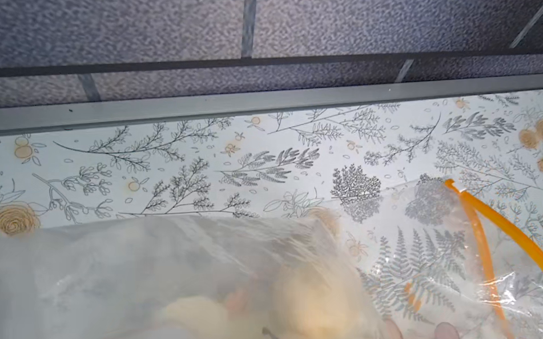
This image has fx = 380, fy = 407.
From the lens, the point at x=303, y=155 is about 0.42 m away.
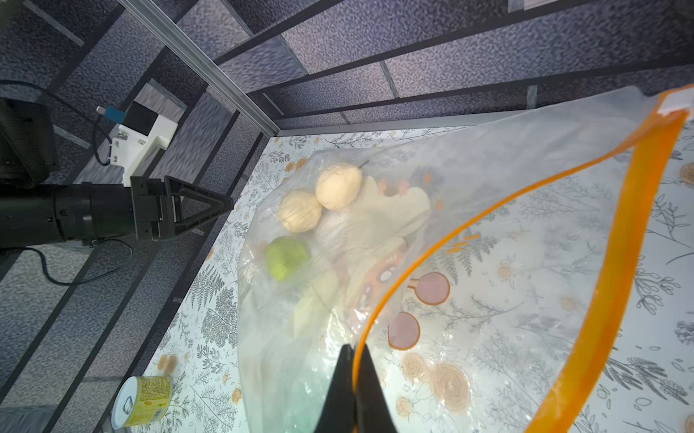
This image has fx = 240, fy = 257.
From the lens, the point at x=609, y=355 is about 0.21 m away.
